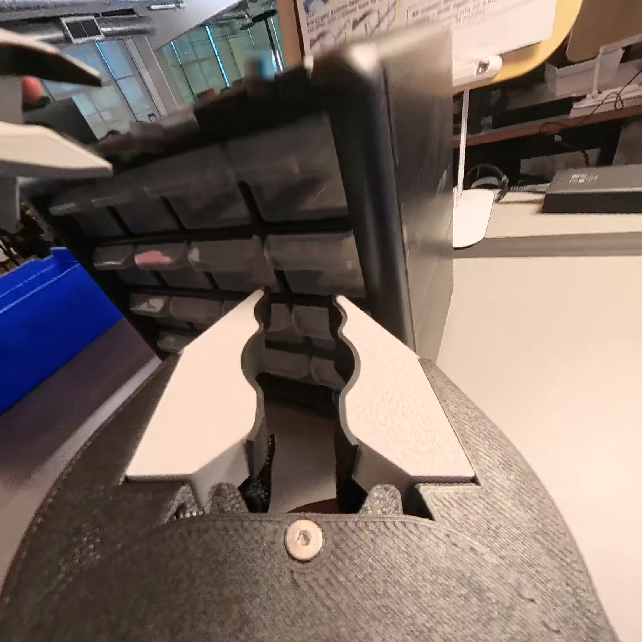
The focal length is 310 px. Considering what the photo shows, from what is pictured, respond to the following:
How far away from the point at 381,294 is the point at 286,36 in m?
0.500

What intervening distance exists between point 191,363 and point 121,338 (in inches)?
16.93

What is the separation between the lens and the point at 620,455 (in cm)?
18.5

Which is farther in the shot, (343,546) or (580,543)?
(580,543)

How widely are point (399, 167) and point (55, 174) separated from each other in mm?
156

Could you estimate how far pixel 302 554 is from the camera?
5.2cm

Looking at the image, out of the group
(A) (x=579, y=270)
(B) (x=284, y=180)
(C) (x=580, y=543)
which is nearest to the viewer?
(B) (x=284, y=180)

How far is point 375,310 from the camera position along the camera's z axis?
0.152 metres

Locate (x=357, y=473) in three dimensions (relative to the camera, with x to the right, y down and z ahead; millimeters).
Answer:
(8, 36, 74)

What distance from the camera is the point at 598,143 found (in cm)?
126.5

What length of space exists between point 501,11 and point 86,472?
0.500m

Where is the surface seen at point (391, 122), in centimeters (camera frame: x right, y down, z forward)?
(2.4, -6.8, 11.0)

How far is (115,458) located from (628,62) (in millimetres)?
2011

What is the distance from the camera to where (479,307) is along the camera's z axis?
0.993ft

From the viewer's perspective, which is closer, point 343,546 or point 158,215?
point 343,546

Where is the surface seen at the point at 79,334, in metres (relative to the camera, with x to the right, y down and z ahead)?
(-0.352, 0.021, 0.435)

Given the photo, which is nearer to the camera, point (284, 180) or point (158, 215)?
point (284, 180)

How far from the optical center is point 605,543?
0.158 meters

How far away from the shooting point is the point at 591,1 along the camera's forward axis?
1.090 meters

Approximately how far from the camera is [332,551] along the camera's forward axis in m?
0.049

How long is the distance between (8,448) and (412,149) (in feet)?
1.535

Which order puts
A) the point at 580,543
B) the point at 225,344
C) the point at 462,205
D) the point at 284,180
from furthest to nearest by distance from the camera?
1. the point at 462,205
2. the point at 580,543
3. the point at 284,180
4. the point at 225,344

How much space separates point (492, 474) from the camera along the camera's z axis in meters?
0.067
